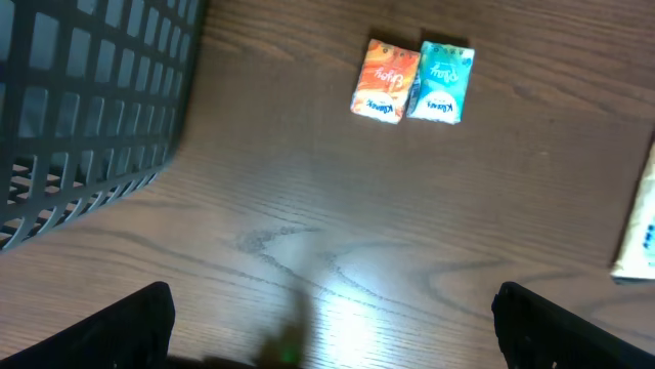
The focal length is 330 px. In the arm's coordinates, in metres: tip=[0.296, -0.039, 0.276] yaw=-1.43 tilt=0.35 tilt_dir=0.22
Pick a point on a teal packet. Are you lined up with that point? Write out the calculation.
Teal packet: at (440, 85)
Spot straight below the gripper: (336, 188)
Gap right in the image: about 0.101 m
Gap up in the image: about 0.108 m
Image right, in the arm's axes = (cos(yaw), sin(yaw)) = (cos(-1.43), sin(-1.43)) = (0.140, -0.990)
Image up, in the arm's axes = (-sin(yaw), cos(yaw)) = (0.990, 0.140)
Move = gap right * image right + gap up * image up = 0.101 * (0.140, -0.990) + 0.108 * (0.990, 0.140) = (0.121, -0.085) m
Goal = tip + move = (0.296, -0.039) + (0.121, -0.085) = (0.417, -0.124) m
Distance to move = sqrt(0.121^2 + (-0.085)^2) = 0.148 m
Lined up (within 0.02 m)? 0.148 >= 0.02, so no
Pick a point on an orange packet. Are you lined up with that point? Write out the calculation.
Orange packet: at (387, 75)
Spot straight below the gripper: (336, 188)
Gap right in the image: about 0.049 m
Gap up in the image: about 0.118 m
Image right, in the arm's axes = (cos(yaw), sin(yaw)) = (cos(-1.43), sin(-1.43)) = (0.140, -0.990)
Image up, in the arm's axes = (-sin(yaw), cos(yaw)) = (0.990, 0.140)
Move = gap right * image right + gap up * image up = 0.049 * (0.140, -0.990) + 0.118 * (0.990, 0.140) = (0.124, -0.032) m
Goal = tip + move = (0.296, -0.039) + (0.124, -0.032) = (0.420, -0.071) m
Distance to move = sqrt(0.124^2 + (-0.032)^2) = 0.128 m
Lined up (within 0.02 m)? 0.128 >= 0.02, so no
